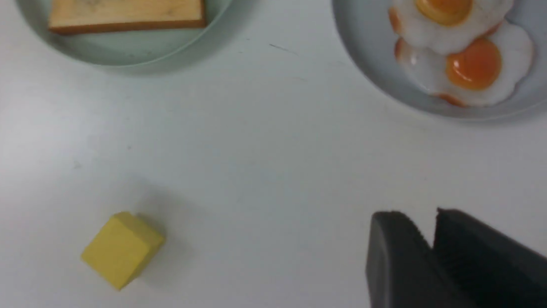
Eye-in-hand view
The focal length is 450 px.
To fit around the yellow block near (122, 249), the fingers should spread 1.8 inches.
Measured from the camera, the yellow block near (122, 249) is 11.8 inches away.
